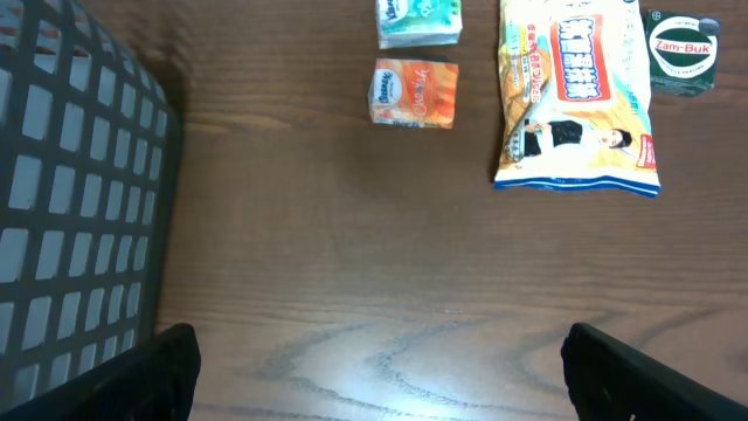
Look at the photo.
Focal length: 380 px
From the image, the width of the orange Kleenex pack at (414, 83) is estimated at 7.3 cm.
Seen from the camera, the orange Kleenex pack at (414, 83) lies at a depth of 32.5 cm.
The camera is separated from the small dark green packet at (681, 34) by 32.2 cm.
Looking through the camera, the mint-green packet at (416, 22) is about 32.9 cm away.
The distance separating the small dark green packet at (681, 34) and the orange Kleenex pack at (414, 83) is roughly 23.4 cm.
